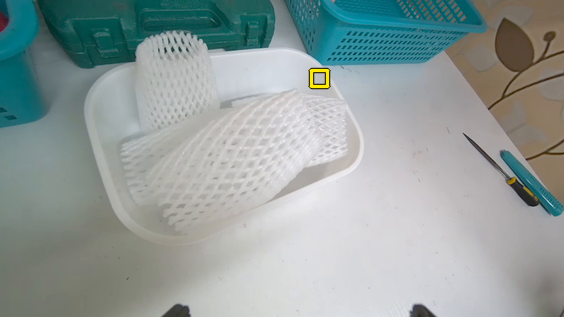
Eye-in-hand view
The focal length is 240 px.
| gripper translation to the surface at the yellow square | Right 24 millimetres; up 55 millimetres; forward 255 millimetres |
